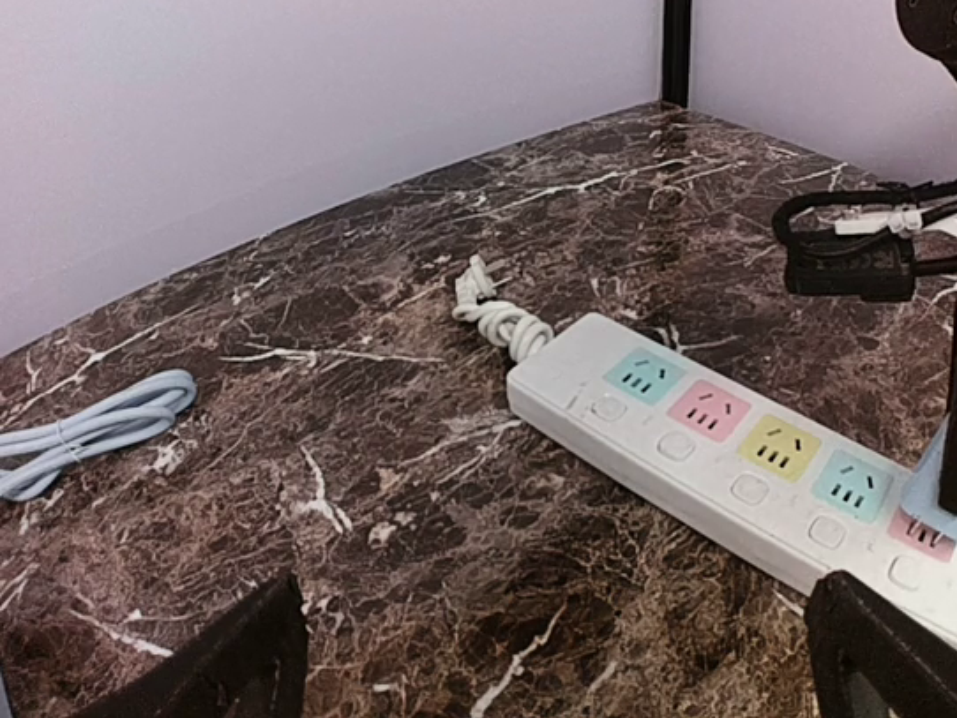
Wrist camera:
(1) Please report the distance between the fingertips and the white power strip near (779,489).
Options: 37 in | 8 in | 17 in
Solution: 8 in
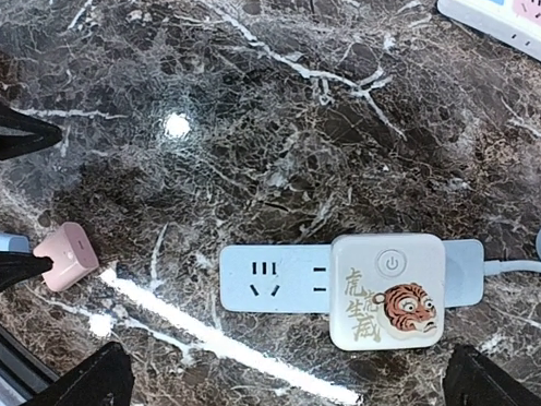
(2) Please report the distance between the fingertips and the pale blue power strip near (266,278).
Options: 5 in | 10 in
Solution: 5 in
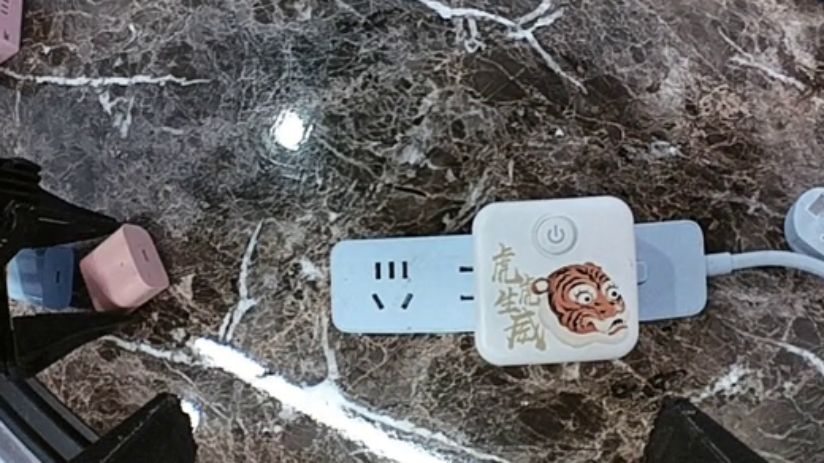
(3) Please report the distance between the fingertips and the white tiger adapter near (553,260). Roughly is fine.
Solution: 4 in.
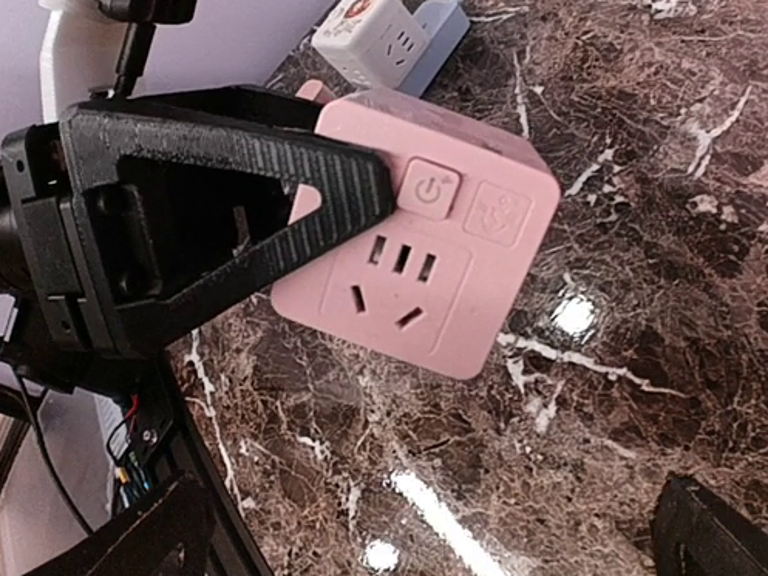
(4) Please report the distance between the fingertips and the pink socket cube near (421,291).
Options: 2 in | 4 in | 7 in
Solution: 2 in
